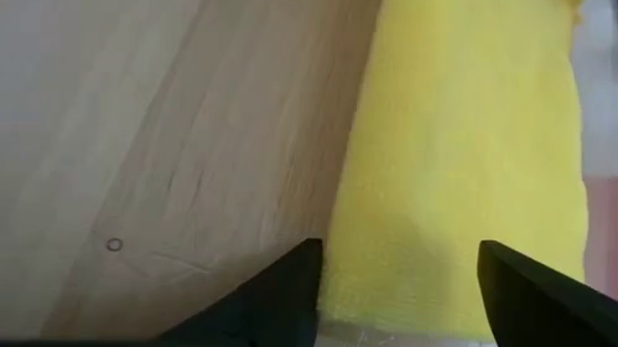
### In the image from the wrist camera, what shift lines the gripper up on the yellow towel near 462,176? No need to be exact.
right by 2 cm, up by 2 cm

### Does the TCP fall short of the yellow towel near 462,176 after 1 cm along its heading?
yes

